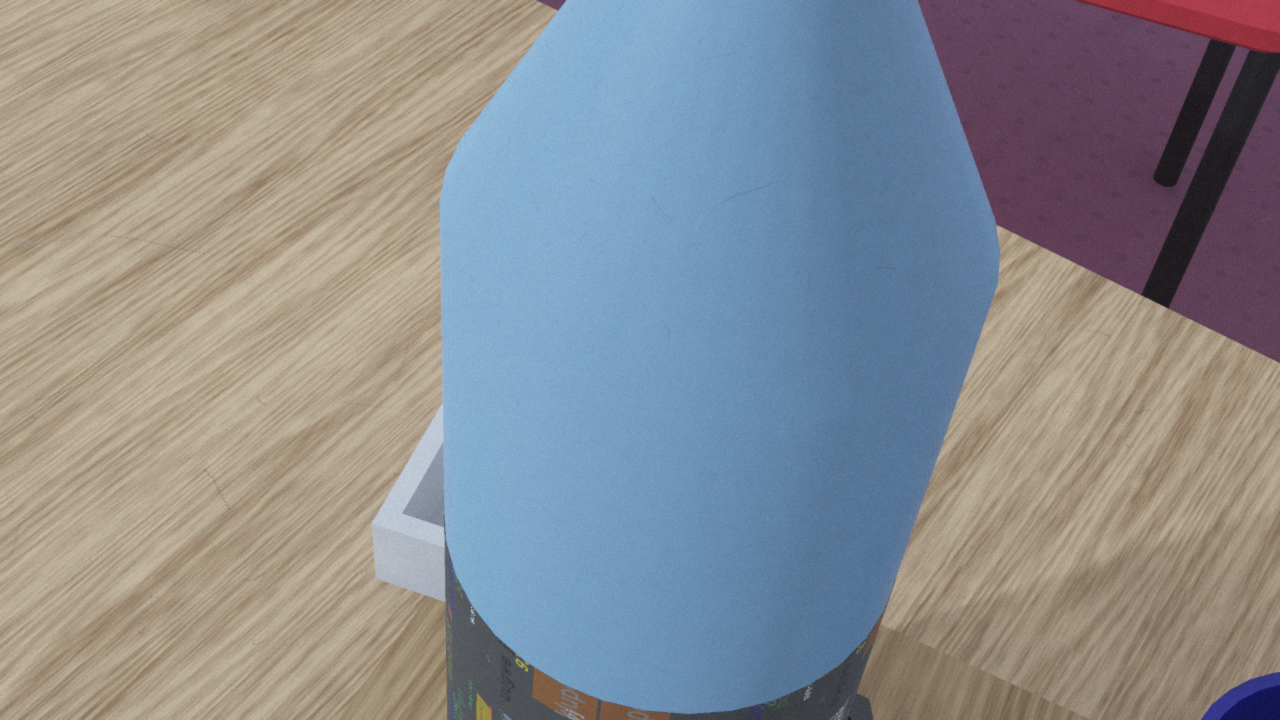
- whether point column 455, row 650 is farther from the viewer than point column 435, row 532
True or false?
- false
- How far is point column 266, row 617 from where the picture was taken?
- Somewhere near 458 millimetres.
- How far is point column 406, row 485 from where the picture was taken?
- Around 461 millimetres.
